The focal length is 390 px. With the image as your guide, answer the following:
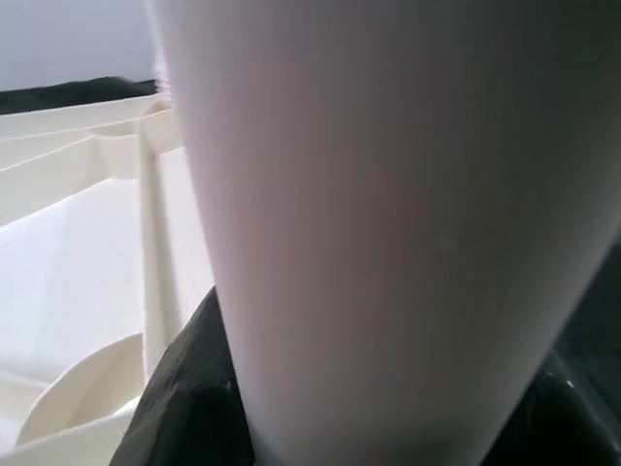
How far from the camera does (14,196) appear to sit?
0.708 ft

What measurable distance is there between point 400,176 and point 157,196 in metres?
0.187

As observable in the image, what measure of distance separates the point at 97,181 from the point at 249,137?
0.226m

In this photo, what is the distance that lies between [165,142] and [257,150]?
216 millimetres

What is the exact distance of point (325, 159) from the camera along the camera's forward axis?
46 mm

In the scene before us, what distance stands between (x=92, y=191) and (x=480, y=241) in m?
0.238

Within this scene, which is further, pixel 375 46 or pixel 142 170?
pixel 142 170

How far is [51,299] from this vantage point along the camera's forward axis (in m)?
0.163

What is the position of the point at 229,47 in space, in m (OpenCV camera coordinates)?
(-0.009, -0.021, 0.045)

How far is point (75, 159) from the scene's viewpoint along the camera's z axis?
0.236 metres

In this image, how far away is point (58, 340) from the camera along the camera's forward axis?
0.471 feet

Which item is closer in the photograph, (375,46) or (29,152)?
(375,46)

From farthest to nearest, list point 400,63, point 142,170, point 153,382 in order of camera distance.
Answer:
1. point 142,170
2. point 153,382
3. point 400,63

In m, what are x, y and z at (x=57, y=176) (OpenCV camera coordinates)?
(-0.148, -0.031, 0.229)

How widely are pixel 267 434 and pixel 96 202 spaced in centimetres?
20.1

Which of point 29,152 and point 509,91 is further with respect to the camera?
point 29,152

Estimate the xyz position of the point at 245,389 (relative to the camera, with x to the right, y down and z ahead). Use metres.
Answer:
(-0.010, 0.025, 0.061)

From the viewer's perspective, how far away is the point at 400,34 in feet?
0.130

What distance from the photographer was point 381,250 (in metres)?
0.050

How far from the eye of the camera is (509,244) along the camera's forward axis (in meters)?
0.048

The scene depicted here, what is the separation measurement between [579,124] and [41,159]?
26.5cm

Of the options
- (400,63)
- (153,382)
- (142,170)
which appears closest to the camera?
(400,63)

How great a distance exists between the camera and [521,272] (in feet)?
0.166
